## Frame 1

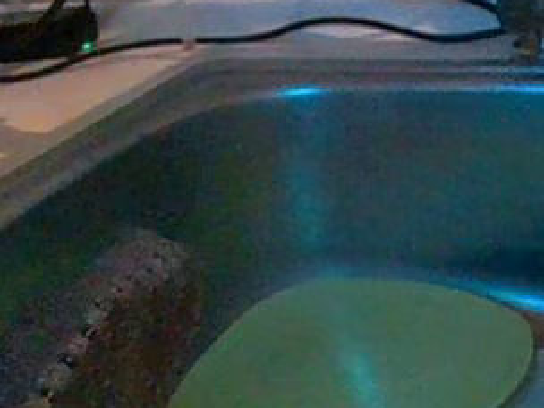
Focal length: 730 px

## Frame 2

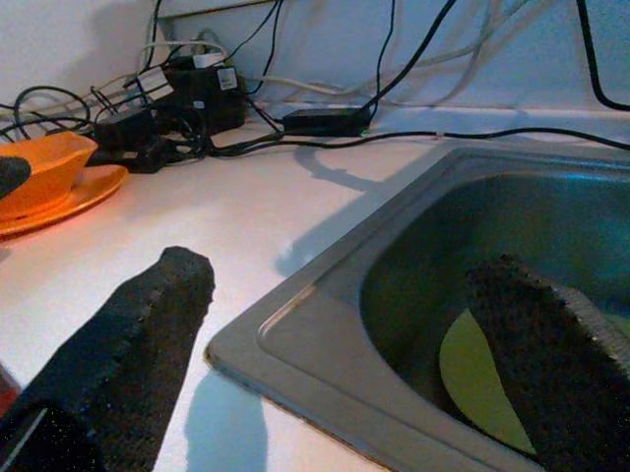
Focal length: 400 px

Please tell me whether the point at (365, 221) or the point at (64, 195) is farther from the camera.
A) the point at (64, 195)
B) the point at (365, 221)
A
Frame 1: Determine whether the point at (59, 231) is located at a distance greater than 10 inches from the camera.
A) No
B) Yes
B
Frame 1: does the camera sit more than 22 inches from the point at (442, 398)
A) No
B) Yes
A
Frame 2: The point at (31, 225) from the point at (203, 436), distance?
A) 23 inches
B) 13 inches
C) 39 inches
B
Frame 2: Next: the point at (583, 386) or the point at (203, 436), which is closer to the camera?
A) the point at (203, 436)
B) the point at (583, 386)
B
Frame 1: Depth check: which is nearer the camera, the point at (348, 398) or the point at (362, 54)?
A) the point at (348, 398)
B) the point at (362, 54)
A
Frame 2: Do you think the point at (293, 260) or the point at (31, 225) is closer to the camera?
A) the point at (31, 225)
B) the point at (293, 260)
B
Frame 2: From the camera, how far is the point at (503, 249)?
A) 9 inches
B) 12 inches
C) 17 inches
C
